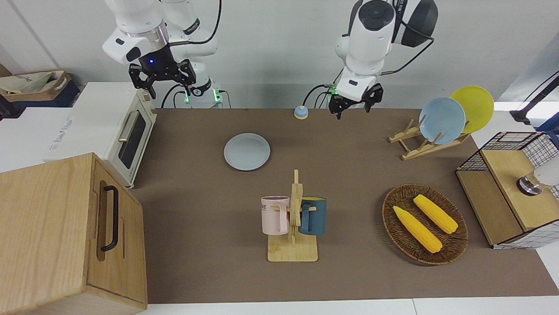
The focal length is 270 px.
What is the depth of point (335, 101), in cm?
74.2
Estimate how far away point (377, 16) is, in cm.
52.1
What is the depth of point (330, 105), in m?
0.785
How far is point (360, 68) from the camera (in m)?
0.613
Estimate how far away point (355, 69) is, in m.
0.622
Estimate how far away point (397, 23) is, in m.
0.579
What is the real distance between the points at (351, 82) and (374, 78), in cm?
5.7
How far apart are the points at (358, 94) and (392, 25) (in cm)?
15.6
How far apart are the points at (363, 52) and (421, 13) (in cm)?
14.1
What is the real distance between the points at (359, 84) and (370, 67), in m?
0.044
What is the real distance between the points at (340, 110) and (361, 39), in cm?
25.9
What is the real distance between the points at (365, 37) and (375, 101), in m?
0.286
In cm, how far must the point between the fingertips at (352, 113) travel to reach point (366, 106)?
4.8
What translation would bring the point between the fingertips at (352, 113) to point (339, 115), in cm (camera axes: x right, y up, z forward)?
-4.7, -1.0, -2.8
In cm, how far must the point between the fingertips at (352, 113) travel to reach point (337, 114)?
5.8
